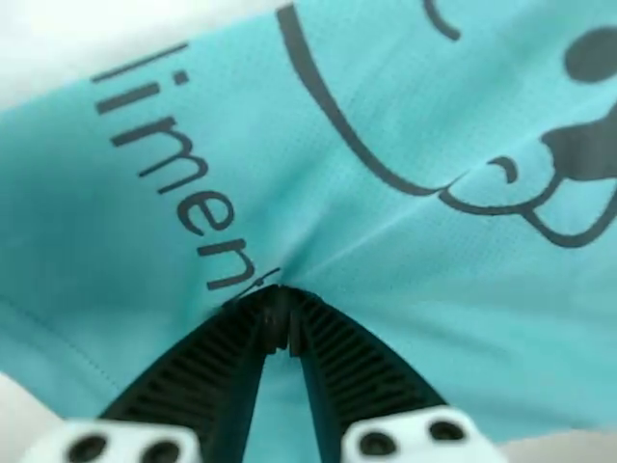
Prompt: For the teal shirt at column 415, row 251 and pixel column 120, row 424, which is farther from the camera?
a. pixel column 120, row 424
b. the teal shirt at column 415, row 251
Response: b.

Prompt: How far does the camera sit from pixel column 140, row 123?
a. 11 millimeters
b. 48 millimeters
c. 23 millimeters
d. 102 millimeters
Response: d.

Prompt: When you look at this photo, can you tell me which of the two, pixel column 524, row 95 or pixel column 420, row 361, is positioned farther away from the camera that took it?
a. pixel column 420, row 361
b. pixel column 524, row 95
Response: a.

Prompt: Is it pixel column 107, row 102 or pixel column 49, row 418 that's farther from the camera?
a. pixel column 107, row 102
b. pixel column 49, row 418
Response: b.

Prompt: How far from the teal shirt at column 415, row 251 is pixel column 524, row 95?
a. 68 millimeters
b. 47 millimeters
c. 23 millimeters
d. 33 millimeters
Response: b.

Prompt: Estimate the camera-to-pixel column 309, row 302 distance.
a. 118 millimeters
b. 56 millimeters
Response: a.

